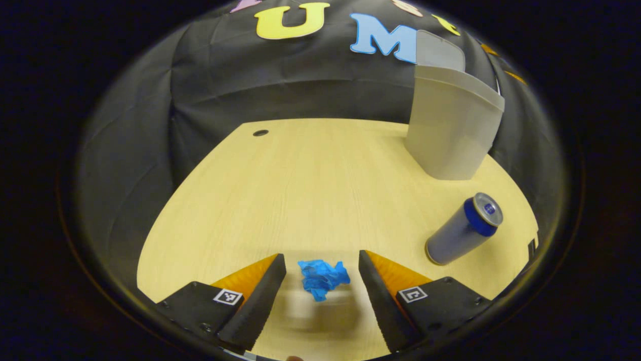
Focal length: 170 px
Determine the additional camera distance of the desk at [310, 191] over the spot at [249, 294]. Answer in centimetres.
About 21.7 centimetres
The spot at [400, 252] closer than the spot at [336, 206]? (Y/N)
Y
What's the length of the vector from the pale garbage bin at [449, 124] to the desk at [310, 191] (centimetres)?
About 32.3 centimetres
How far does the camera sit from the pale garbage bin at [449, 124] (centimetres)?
About 23.3 centimetres
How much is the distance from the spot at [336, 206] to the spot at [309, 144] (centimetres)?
About 24.6 centimetres
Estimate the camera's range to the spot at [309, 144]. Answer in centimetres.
About 43.5 centimetres
